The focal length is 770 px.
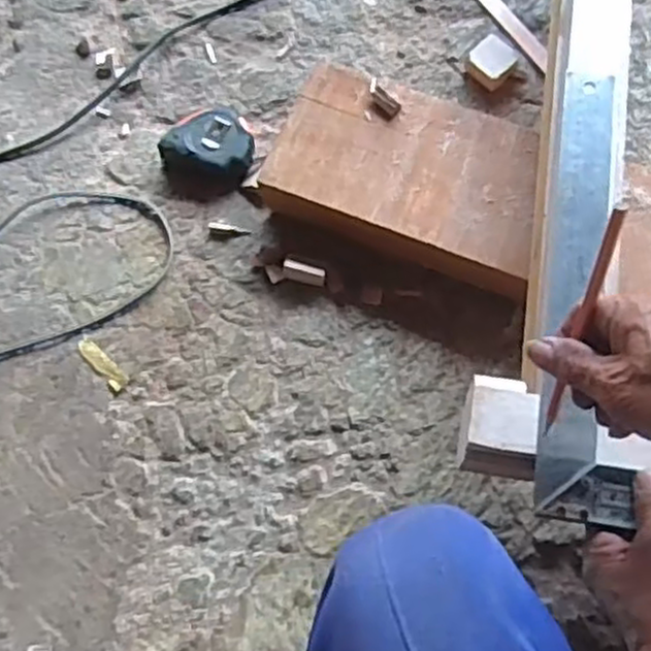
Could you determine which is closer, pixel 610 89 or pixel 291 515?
pixel 610 89

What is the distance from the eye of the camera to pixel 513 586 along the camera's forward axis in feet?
1.423

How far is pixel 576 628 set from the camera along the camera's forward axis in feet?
2.107

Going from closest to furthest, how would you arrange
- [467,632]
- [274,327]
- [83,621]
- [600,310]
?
[467,632], [600,310], [83,621], [274,327]

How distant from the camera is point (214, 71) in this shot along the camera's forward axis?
33.20 inches

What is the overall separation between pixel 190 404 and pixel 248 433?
0.197 feet

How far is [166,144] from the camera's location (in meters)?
0.780

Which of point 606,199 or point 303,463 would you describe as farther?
point 303,463

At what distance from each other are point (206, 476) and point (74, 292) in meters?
0.221

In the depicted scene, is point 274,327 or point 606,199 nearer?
point 606,199

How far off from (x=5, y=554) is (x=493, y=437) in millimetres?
431

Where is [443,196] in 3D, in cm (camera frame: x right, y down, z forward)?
(11.0, -12.1, 70.8)

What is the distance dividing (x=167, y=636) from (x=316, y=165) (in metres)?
0.429

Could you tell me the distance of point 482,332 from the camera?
73.1 centimetres

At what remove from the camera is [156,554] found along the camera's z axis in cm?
68.4

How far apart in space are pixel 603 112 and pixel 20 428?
574 mm

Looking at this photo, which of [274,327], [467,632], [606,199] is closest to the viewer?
[467,632]

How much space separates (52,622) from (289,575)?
19.6 cm

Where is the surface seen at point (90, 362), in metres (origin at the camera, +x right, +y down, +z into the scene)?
(-0.217, 0.033, 0.735)

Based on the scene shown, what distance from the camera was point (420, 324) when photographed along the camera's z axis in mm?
737

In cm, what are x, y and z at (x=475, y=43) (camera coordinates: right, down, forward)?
(16.3, -30.8, 81.2)

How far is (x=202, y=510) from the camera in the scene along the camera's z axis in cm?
69.4

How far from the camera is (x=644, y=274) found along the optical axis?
67.3cm
